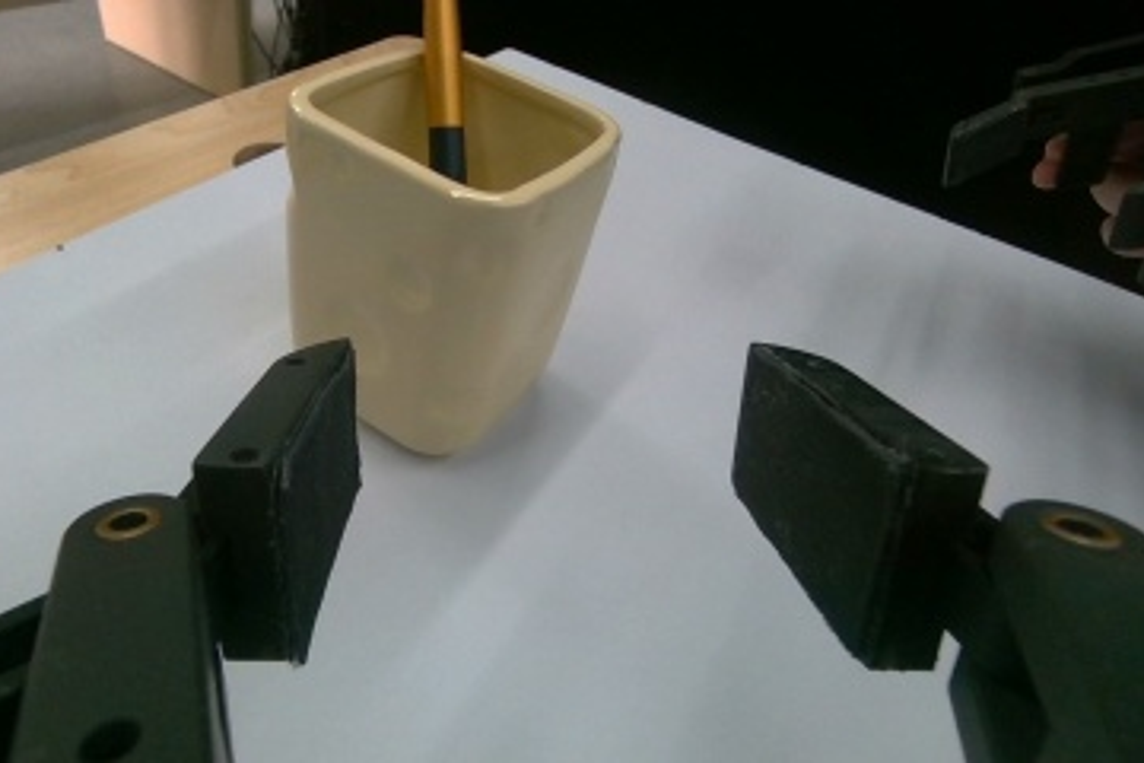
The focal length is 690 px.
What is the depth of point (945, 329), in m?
0.37
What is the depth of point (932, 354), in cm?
34.8
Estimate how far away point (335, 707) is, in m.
0.18
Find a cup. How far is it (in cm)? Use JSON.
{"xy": [436, 262], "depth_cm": 18.5}
